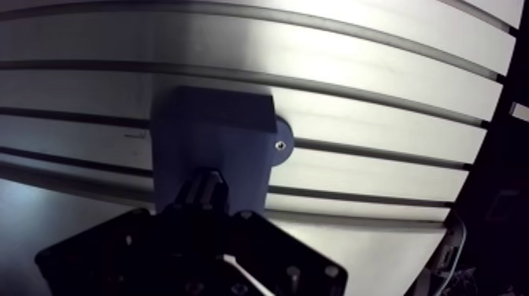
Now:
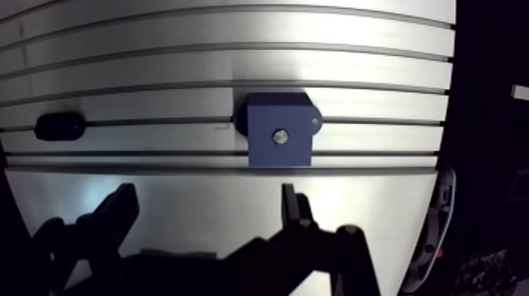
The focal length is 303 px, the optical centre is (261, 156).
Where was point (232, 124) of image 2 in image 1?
[149, 133]
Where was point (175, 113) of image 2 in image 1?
[71, 107]
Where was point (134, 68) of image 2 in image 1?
[23, 36]
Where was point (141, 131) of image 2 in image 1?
[32, 127]
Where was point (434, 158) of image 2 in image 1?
[446, 211]
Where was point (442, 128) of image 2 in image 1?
[466, 173]
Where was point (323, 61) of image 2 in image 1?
[308, 47]
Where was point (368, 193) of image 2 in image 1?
[345, 249]
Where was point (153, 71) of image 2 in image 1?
[44, 40]
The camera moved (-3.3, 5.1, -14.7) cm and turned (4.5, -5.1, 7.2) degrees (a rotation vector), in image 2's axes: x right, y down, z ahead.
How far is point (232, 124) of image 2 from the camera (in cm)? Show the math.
In image 1: (149, 133)
Lens distortion: too large to triangulate
Depth: about 38.9 cm
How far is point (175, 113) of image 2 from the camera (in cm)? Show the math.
In image 1: (71, 107)
Lens distortion: too large to triangulate
Depth: about 38.3 cm
